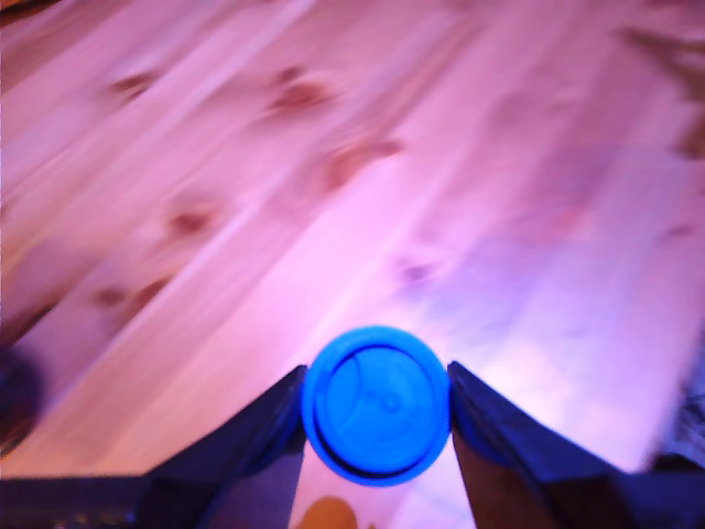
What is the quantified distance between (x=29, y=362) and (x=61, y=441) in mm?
54

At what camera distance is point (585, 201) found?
324mm

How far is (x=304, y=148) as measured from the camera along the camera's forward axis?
356 mm

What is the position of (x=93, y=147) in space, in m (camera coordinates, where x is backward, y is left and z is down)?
(-0.365, 0.187, -0.086)

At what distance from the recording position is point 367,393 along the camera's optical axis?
0.116m

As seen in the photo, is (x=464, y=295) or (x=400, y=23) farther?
(x=400, y=23)

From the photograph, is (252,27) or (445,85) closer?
(445,85)

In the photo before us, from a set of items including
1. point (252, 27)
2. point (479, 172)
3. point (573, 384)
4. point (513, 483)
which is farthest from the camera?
point (252, 27)

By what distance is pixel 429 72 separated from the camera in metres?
0.386

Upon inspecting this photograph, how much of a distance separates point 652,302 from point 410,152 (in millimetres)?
176

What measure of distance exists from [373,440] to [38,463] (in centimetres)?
23.5

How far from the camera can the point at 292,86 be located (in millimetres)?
386

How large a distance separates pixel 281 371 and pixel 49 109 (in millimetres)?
284

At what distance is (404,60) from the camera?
39.3cm

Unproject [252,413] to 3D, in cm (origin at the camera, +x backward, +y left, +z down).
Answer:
(-10.3, 2.0, 3.1)

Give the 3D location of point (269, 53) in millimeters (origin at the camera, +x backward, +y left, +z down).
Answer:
(-404, 66, -170)

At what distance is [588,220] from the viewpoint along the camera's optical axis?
317mm

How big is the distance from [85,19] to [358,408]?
1.532 feet

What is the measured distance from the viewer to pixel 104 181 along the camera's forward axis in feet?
1.148

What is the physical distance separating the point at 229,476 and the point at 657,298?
0.287m

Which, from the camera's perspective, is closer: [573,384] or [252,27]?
[573,384]

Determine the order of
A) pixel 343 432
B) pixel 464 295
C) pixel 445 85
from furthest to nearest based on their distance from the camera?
pixel 445 85 → pixel 464 295 → pixel 343 432

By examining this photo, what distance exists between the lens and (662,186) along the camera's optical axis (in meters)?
0.326
